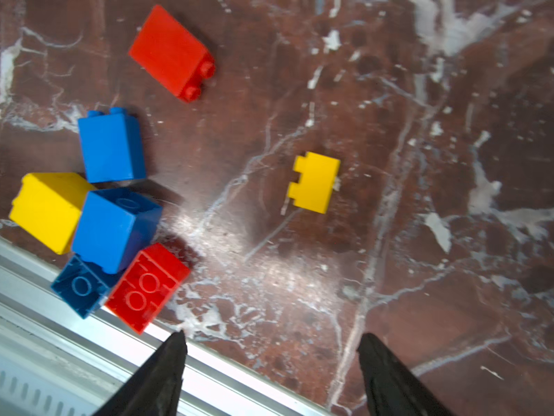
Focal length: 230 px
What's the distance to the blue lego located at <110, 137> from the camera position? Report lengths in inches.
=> 5.9
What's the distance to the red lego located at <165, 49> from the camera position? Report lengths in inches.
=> 5.4
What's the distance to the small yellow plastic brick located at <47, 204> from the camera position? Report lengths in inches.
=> 5.6
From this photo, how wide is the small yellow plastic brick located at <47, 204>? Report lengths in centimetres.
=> 4.0
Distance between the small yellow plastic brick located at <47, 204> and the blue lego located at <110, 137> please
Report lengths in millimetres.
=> 52
